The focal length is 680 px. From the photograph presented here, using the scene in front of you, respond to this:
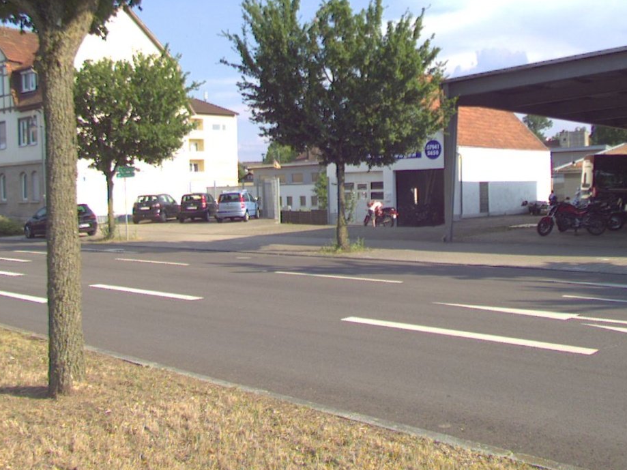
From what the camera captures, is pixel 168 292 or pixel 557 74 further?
pixel 557 74

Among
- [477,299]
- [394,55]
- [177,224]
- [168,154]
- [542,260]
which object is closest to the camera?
[477,299]

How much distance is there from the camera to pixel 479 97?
2198cm

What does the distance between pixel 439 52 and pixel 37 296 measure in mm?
12379

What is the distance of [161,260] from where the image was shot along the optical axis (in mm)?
18514

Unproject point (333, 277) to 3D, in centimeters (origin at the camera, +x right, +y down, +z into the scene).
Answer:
(40, 80, 1339)

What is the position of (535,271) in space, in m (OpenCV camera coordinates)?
(4.59, 0.72, 14.15)

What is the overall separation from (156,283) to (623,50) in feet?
42.0

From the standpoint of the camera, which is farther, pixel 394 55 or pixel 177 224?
pixel 177 224

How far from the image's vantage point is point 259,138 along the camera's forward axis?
2117 cm

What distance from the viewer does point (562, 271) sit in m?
13.8

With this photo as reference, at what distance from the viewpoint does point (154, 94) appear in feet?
81.8

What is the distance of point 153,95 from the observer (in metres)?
24.7

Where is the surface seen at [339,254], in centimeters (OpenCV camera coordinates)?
(70, 51, 1849)

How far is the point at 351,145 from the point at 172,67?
11.3 m

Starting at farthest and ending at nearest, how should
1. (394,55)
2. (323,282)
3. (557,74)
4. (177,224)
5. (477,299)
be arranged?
(177,224), (557,74), (394,55), (323,282), (477,299)

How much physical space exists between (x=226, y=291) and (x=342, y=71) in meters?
8.38

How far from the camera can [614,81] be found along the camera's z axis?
21.0m

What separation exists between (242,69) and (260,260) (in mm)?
5643

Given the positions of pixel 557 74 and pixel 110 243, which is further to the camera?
pixel 110 243

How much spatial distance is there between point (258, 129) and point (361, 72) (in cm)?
348

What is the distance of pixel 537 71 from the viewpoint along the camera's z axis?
18565 mm

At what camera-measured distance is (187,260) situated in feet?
60.9
